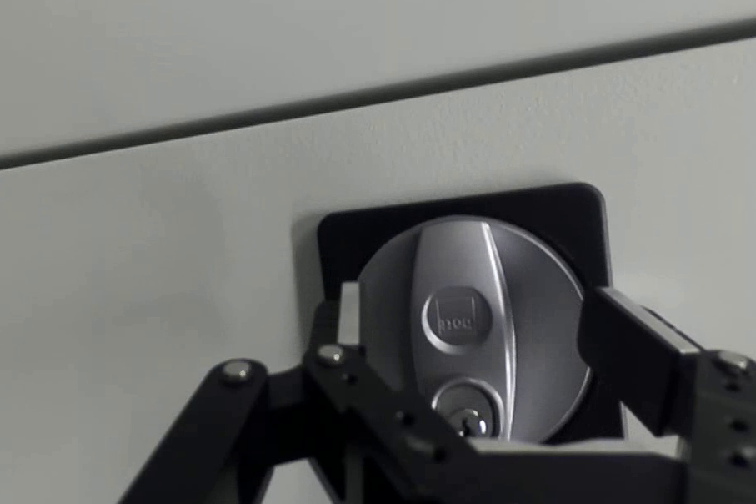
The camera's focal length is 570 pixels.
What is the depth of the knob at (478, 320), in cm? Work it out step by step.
True size ≈ 7.3 cm
Opposite edges: (365, 264), (590, 377)
Size in the image = √((590 − 365)² + (377 − 264)²) = 252 px
Distance from the camera = focal length × true size / size in the image = 570 × 7.3 / 252 = 16.5 cm
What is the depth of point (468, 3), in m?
0.177
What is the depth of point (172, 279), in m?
0.206
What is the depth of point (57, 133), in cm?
22.0
